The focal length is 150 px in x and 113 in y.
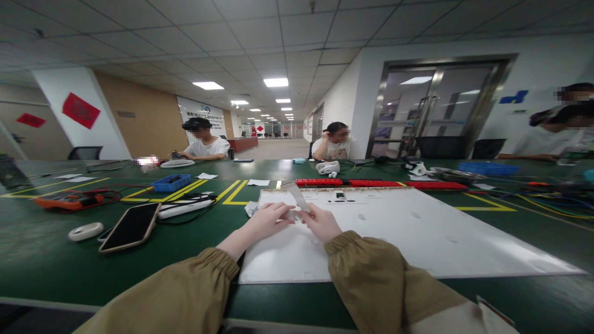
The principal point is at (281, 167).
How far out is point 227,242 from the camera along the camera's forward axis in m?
0.292

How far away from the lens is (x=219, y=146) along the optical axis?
1.619 meters

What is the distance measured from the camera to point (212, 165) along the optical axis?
153.8cm

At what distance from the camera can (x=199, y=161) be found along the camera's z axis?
1.318 m

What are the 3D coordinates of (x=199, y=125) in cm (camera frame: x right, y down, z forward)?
(-80.9, -55.1, 147.1)

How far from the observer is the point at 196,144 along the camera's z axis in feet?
5.660

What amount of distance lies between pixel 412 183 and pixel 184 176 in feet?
3.437

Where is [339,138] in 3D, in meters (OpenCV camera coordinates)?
(0.509, -0.337, 1.301)

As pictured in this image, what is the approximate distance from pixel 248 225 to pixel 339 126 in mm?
1296

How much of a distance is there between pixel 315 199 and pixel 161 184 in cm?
66.1

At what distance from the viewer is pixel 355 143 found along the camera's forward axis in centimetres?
140.7

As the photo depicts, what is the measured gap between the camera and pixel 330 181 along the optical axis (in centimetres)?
65.0

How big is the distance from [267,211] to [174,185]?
1.804 feet

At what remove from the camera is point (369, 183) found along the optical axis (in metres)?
0.636

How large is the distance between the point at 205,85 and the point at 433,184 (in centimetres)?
549.5

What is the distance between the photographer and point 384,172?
1000 millimetres

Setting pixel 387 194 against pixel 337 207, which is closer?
pixel 337 207

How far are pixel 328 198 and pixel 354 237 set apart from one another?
27.9 centimetres

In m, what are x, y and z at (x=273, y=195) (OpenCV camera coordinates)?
(-0.027, 0.141, 0.557)
